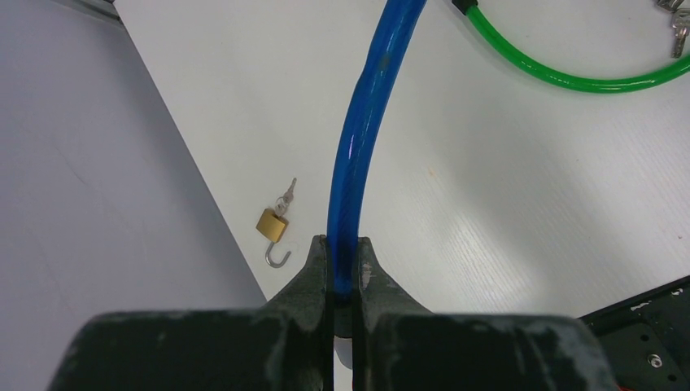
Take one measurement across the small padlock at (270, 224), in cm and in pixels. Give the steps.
Real size ~ 3.9 cm
Edges: (260, 216), (283, 234)
Size in the image = sqrt((283 - 260)**2 + (234 - 216)**2) = 29 px
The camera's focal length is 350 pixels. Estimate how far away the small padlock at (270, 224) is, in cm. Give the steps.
Depth = focal length * real size / size in the image = 350 * 3.9 / 29 = 47.1 cm
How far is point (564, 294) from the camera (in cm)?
35.3
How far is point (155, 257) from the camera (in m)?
0.425
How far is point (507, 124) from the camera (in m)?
0.361
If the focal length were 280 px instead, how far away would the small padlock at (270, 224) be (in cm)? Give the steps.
Depth = focal length * real size / size in the image = 280 * 3.9 / 29 = 37.7 cm
